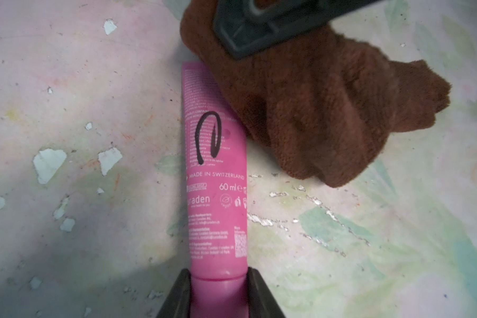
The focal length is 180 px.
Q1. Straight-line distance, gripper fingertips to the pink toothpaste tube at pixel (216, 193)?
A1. Around 39 mm, I'd say.

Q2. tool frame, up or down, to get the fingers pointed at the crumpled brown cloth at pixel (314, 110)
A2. Move the gripper up.

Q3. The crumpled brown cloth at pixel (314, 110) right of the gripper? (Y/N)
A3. Y

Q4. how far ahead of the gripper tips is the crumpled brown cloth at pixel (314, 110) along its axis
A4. I'd say 10 mm.

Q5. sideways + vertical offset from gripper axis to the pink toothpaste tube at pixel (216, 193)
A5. It's 2 mm left and 37 mm up.

